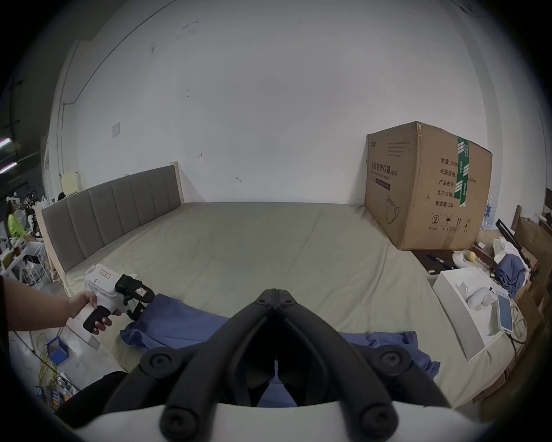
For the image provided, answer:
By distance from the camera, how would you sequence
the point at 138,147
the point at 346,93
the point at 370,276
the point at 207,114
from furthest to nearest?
the point at 138,147
the point at 207,114
the point at 346,93
the point at 370,276

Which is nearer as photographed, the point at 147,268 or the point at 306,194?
the point at 147,268

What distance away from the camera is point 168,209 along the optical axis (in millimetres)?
1191

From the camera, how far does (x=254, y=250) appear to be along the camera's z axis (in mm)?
614

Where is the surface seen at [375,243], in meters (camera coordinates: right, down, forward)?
(0.412, 0.093, 0.612)

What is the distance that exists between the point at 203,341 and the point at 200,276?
237 mm

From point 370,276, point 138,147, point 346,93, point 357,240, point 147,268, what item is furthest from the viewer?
point 138,147

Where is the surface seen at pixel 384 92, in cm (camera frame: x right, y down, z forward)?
(73.6, -86.4, 74.6)

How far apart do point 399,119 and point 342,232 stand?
3.064ft

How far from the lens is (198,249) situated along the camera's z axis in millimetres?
627

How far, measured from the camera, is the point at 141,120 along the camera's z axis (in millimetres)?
1140

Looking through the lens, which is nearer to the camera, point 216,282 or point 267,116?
point 216,282

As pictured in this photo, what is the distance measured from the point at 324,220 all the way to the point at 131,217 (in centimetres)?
120.9

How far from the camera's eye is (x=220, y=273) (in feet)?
1.606

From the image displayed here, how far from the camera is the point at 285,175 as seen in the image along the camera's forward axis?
3.759 feet

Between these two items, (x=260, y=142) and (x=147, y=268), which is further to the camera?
(x=260, y=142)

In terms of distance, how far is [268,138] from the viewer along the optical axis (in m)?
1.065

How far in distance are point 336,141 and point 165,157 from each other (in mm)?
1460

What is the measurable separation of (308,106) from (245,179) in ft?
2.279

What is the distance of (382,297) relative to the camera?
1.176 ft

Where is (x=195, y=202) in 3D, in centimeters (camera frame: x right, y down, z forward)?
(-71.4, -16.9, 137.5)

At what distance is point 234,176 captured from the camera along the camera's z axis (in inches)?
48.06

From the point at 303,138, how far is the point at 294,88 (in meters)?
0.369
